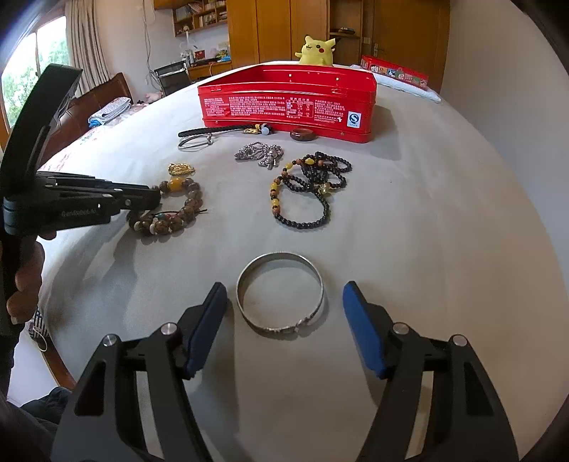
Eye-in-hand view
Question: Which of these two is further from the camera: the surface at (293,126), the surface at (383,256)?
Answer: surface at (293,126)

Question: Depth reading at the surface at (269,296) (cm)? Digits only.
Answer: 11.8

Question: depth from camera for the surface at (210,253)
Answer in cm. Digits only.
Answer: 13.8

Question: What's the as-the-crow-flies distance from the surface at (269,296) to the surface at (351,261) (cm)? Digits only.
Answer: 5.5

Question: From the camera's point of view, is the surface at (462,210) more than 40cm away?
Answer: No.

